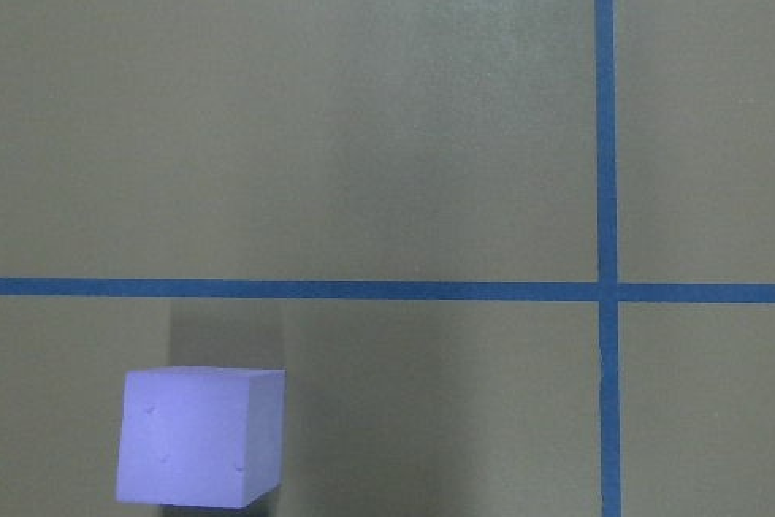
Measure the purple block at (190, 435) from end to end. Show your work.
Actual size: about 7.8 cm
Edge pixels: (123, 432), (281, 440)
Size in pixels = sqrt((281 - 123)^2 + (440 - 432)^2) = 158 px
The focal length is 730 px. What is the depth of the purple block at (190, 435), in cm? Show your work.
Depth = focal length * actual size / size in pixels = 730 * 7.8 / 158 = 36.0 cm
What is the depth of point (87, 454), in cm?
40.4
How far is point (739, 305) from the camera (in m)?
0.381
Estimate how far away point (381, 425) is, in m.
0.391
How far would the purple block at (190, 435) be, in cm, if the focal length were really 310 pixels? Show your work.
Depth = focal length * actual size / size in pixels = 310 * 7.8 / 158 = 15.3 cm
